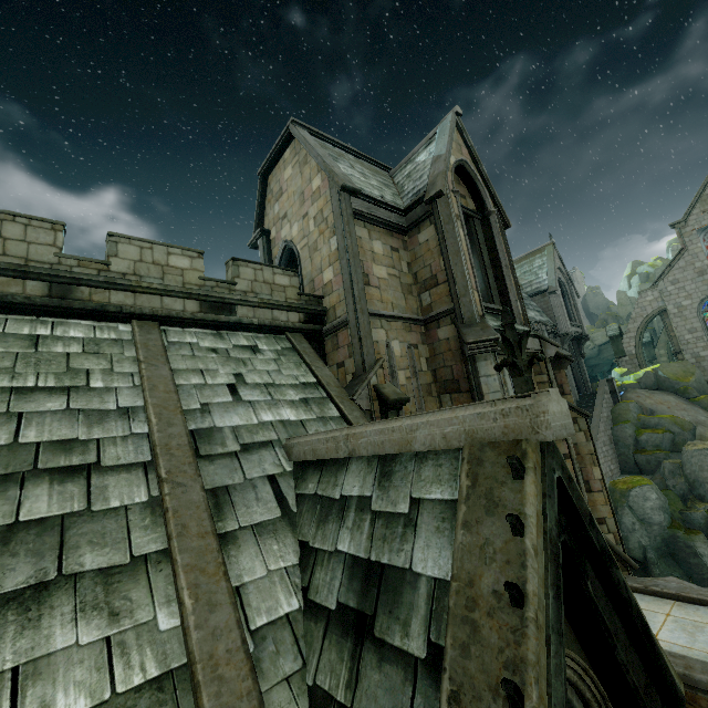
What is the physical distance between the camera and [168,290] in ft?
29.6

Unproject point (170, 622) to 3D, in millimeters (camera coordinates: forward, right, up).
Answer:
(4047, -2093, -3067)

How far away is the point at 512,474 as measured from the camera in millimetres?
3191

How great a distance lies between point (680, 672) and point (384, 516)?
301 inches

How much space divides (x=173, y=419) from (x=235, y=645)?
12.3 feet

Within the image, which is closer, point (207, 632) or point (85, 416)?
point (207, 632)

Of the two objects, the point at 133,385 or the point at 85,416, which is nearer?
the point at 85,416

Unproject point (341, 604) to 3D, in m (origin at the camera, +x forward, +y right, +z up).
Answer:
(4.21, -0.15, -2.98)

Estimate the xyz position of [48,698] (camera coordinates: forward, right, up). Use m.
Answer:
(3.25, -2.80, -3.16)

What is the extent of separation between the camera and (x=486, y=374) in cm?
1003

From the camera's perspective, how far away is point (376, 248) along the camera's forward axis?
39.1 ft

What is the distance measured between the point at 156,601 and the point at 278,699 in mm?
1750

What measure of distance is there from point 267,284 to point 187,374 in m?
4.24

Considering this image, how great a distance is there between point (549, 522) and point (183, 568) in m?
4.24

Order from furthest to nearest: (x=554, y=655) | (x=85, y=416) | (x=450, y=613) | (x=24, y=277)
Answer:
(x=24, y=277)
(x=85, y=416)
(x=450, y=613)
(x=554, y=655)

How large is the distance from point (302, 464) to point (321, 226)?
887cm

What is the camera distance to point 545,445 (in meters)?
3.24

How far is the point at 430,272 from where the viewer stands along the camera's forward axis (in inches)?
479

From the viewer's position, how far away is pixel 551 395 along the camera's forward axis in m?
3.26

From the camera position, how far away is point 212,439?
6.52 metres

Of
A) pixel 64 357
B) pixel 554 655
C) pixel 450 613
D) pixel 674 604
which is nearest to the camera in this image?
pixel 554 655

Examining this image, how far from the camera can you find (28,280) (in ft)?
24.4

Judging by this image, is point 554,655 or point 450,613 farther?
point 450,613
